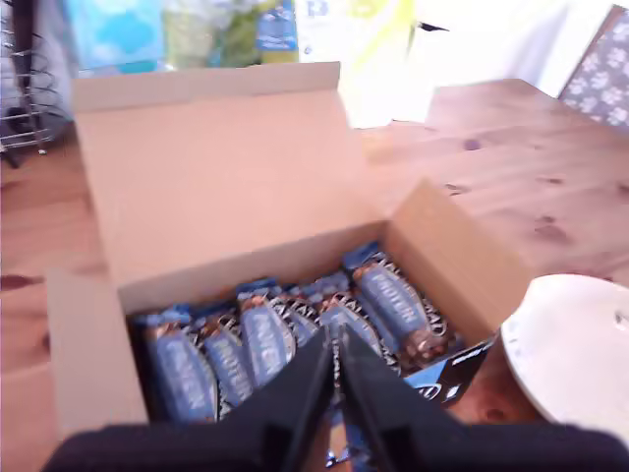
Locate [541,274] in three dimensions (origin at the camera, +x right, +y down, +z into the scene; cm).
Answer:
(24.4, 3.7, 49.6)

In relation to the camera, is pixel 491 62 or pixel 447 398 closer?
pixel 447 398

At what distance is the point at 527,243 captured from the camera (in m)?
0.538

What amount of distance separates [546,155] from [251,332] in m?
0.602

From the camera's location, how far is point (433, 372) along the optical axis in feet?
0.965

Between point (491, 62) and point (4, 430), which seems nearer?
point (4, 430)

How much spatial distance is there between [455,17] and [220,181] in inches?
26.37

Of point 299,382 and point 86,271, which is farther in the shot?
point 86,271

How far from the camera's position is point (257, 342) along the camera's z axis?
0.321 meters

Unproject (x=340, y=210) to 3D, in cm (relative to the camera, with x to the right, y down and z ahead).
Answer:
(1.7, -2.7, 38.5)

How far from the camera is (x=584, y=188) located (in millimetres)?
649

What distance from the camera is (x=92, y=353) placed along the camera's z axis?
0.818 feet

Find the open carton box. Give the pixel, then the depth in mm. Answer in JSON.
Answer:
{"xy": [217, 167], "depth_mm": 361}

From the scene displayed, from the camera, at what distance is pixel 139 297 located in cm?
32.6

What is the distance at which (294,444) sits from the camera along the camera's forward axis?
7.6cm

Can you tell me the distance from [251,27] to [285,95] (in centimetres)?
22.8

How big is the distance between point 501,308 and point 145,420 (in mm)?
239

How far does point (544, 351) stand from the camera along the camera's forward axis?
404 mm
